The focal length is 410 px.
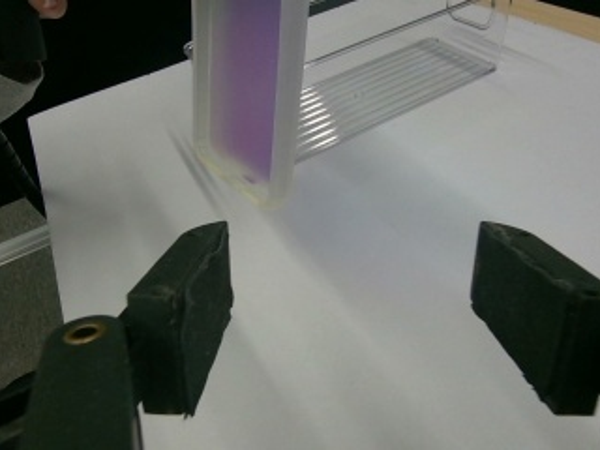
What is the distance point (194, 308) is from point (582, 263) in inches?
8.82

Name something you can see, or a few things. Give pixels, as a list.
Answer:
- case (244,85)

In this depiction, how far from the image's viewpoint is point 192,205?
0.982 ft

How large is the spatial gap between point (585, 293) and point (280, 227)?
21.3 cm

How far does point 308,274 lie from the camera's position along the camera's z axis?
24.0cm

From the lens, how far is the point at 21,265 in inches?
48.63

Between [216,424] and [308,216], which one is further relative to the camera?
[308,216]

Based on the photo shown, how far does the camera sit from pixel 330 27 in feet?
1.543

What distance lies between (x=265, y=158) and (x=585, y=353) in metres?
0.133

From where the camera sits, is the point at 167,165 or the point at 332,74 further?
the point at 332,74

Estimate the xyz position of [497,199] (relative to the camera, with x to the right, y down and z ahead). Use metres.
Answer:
(0.127, -0.016, 0.256)

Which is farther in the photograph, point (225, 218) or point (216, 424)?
point (225, 218)

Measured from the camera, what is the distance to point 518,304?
80 mm

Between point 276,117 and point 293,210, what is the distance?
0.123 metres

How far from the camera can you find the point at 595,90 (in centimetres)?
31.9

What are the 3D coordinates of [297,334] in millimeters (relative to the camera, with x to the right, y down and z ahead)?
(-1, 58, 215)

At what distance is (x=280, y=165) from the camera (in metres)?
0.169

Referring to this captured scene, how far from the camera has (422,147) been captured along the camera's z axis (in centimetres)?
30.3
